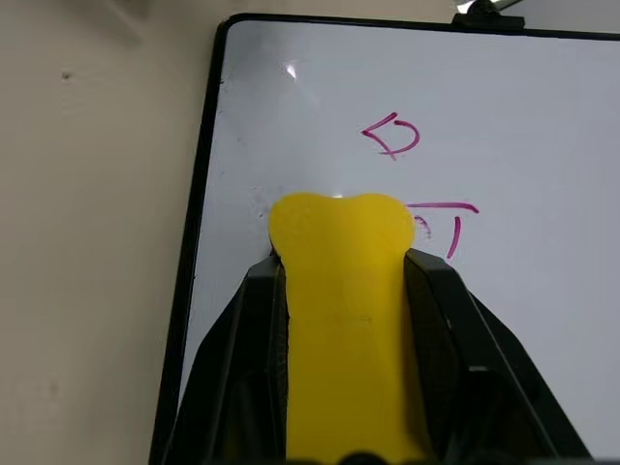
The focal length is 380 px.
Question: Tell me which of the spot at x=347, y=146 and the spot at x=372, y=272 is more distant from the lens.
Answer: the spot at x=347, y=146

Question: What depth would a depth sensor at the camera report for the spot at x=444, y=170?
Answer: roughly 125 mm

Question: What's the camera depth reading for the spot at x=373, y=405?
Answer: roughly 81 mm

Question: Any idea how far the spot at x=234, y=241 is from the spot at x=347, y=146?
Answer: roughly 50 mm

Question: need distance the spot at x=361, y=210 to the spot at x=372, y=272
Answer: roughly 20 mm

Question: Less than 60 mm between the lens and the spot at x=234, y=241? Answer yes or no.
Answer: no

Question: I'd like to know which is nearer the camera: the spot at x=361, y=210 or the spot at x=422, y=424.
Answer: the spot at x=422, y=424

